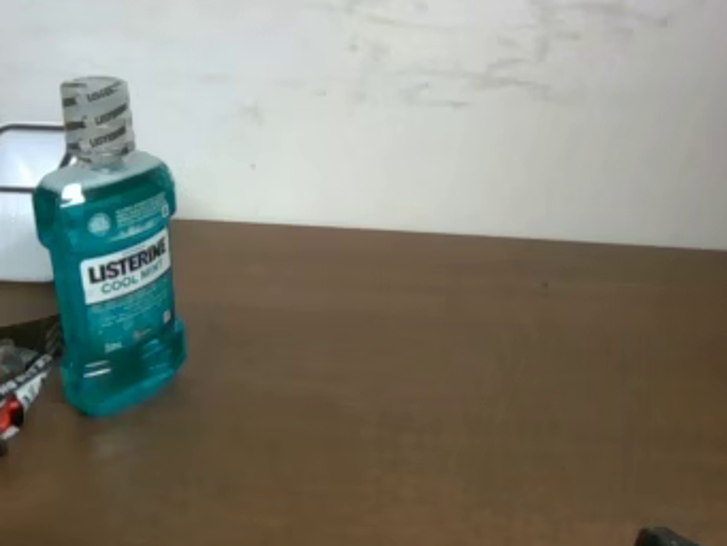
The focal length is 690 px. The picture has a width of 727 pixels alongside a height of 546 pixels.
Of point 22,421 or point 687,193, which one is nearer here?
point 22,421

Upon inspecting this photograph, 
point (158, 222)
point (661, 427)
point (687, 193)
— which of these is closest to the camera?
point (158, 222)

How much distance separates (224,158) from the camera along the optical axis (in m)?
0.608

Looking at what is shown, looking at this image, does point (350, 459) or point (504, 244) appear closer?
point (350, 459)

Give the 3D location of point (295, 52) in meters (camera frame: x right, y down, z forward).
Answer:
(-0.057, -0.180, 0.570)

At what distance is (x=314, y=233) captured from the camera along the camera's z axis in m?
0.617

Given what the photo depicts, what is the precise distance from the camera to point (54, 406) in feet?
1.221

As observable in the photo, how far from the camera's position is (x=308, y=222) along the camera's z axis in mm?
636

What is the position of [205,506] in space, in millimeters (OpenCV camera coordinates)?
(-75, 111, 318)

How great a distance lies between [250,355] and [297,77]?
0.257m

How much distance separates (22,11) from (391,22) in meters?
0.302

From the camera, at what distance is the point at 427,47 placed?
571 mm

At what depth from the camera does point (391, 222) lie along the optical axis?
63.7 centimetres

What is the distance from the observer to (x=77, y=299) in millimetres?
338

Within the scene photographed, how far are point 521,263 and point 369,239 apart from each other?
0.128 meters

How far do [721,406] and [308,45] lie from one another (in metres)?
0.393

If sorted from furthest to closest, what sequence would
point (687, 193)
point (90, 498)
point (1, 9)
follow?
point (687, 193)
point (1, 9)
point (90, 498)

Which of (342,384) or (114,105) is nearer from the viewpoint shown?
(114,105)

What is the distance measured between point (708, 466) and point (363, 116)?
366mm

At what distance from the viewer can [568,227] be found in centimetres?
64.1

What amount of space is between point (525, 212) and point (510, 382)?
24.0 cm

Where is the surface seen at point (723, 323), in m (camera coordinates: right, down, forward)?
(0.257, 0.037, 0.526)

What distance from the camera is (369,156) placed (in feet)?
2.000
